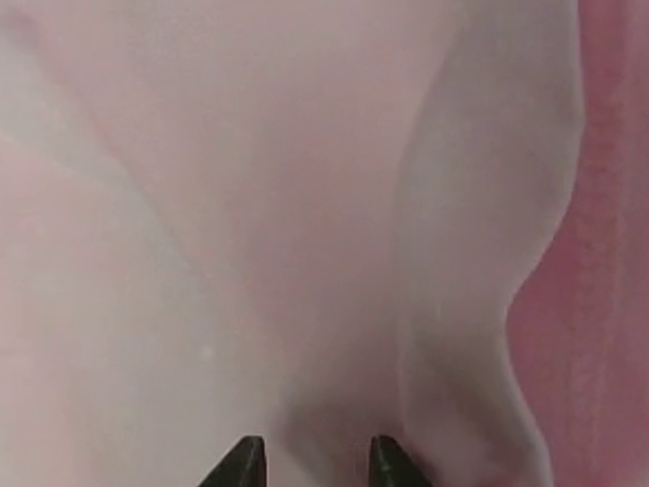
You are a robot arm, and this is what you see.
- What's the camera's distance to the point at (85, 225)?
- Around 17.9 centimetres
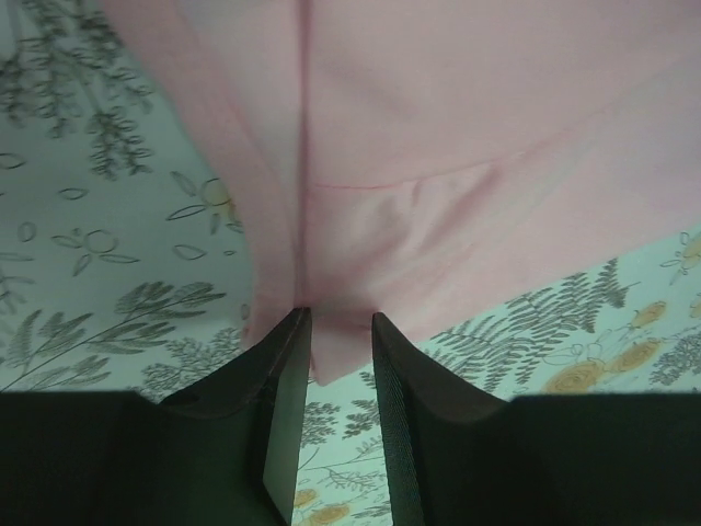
- What's the camera's distance to the point at (408, 156)?
- Around 12.3 centimetres
